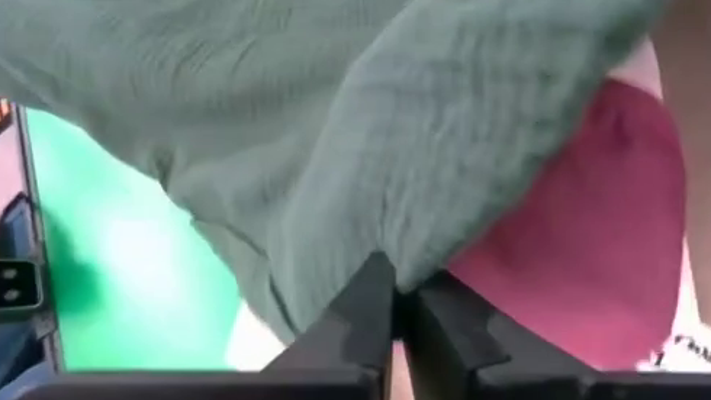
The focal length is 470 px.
The surface at (122, 187) sits 388 mm from the camera.
distance from the surface at (202, 352) to the surface at (155, 355) is roughly 47 mm
Comparing the surface at (412, 329) with the surface at (61, 252), the nearer to the camera is the surface at (412, 329).
The distance between the lens and the surface at (19, 296) is 375 mm.
The picture puts the surface at (167, 271) at a depth of 349 mm.
The surface at (155, 355) is at a depth of 341 mm.
The surface at (202, 352) is at a depth of 320 mm.
